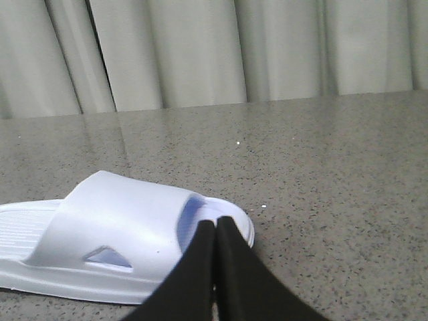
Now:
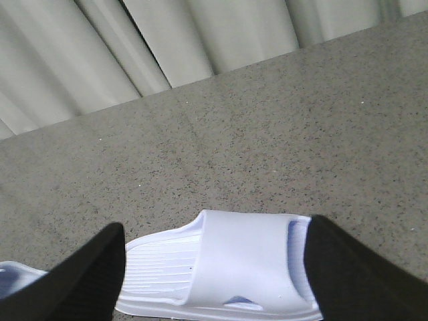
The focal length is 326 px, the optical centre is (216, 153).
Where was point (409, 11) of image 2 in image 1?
[345, 92]
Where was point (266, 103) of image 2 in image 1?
[205, 130]
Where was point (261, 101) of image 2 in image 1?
[201, 128]
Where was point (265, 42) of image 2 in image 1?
[217, 87]
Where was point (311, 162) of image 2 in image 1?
[234, 173]
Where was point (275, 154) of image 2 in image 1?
[201, 163]
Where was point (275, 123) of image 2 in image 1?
[209, 143]
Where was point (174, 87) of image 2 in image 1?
[119, 111]
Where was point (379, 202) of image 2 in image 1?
[293, 205]
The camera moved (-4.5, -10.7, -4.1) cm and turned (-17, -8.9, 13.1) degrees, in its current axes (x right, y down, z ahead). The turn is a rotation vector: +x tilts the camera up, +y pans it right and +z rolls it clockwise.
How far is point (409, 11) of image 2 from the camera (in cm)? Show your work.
Match in image 1: (345, 92)
Lens distortion: small
Without the rotation = (345, 92) rotated by (17, 8.9, -13.1) degrees = (396, -69)
Parallax in y = -69 - 11 = -80 px
Pixels from centre = -69 - 153 = -222 px
Depth = (focal length * move down - pixels from centre * move ahead) / parallax = (326 * (-10.7) - (-222) * (-4.1)) / (-80) = (-3488.2 - 910.2) / (-80) = -4398.4 / (-80) = 55.0 cm
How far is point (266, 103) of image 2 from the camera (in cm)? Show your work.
Match in image 1: (205, 130)
Lens distortion: small
Without the rotation = (205, 130) rotated by (17, 8.9, -13.1) degrees = (240, 25)
Parallax in y = 25 - 103 = -78 px
Pixels from centre = 25 - 153 = -128 px
Depth = (focal length * move down - pixels from centre * move ahead) / parallax = (326 * (-10.7) - (-128) * (-4.1)) / (-78) = (-3488.2 - 524.8) / (-78) = -4013 / (-78) = 51.4 cm
